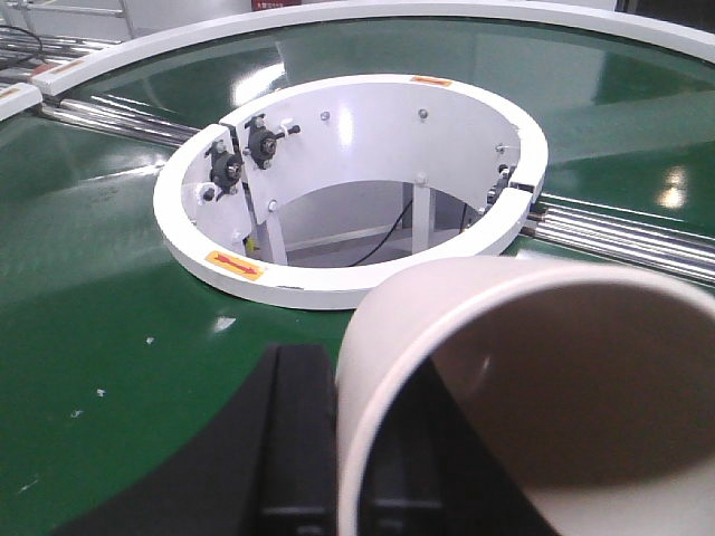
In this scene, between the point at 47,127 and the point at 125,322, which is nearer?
the point at 125,322

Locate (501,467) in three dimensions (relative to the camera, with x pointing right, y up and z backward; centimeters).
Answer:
(2.2, -3.2, -8.0)

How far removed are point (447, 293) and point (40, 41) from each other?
1.956 m

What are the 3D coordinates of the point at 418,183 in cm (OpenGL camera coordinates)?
(16.1, 13.1, -120.7)

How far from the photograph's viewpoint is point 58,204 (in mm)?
907

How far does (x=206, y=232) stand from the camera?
3.002 ft

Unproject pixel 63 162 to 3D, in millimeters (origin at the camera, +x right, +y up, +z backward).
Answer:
(-518, 149, -1023)

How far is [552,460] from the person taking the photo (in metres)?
0.143

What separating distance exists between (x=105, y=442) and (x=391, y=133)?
811 millimetres

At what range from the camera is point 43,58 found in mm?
1584

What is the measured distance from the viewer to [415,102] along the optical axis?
1101 millimetres

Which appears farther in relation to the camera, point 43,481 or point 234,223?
point 234,223

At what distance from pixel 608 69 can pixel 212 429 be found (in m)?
1.277

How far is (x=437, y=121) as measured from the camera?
3.580ft

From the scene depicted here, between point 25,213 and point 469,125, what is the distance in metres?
0.776

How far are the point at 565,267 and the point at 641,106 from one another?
1083 millimetres

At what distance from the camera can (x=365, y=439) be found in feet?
0.265

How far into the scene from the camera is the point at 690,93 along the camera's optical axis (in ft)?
3.420

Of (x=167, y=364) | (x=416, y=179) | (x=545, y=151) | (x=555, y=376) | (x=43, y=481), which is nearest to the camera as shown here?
(x=555, y=376)

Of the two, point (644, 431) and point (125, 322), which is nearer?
point (644, 431)

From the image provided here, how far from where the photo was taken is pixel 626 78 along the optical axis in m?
1.117

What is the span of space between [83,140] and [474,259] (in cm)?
111.8

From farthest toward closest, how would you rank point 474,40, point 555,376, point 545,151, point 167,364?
point 474,40
point 545,151
point 167,364
point 555,376
